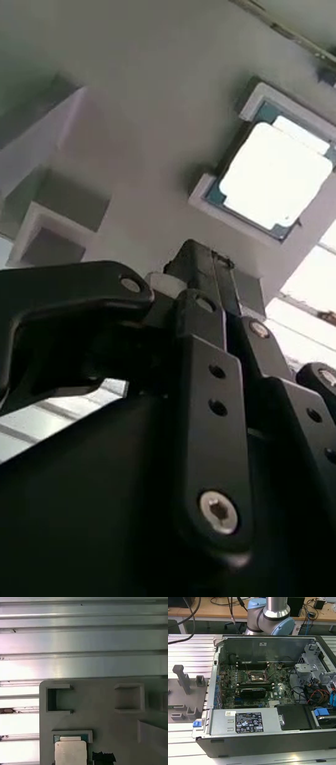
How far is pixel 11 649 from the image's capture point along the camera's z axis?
281 mm

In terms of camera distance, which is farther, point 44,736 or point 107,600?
point 107,600

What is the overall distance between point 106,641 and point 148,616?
7.7 centimetres

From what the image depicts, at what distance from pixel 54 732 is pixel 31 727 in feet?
0.134

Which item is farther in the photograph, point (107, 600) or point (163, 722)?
point (107, 600)

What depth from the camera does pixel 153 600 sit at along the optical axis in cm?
28.8

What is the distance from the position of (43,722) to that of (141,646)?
0.602 feet

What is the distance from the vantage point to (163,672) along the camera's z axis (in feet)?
0.908

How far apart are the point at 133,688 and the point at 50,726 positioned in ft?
0.422

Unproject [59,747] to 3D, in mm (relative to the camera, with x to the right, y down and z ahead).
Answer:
(-33, 90, 246)

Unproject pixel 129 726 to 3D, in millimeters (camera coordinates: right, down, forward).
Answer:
(67, 66, 263)

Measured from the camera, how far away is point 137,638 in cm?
28.2

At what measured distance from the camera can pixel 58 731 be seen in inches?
9.90

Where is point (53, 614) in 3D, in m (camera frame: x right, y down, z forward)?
(-0.046, -0.101, 0.286)

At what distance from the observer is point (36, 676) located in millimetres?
277

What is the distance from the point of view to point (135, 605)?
0.943ft

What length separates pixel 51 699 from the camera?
0.812 ft

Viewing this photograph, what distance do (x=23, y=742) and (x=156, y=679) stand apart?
216mm

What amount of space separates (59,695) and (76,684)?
0.097 feet

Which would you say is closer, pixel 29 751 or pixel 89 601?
pixel 29 751

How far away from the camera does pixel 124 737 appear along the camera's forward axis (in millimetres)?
262
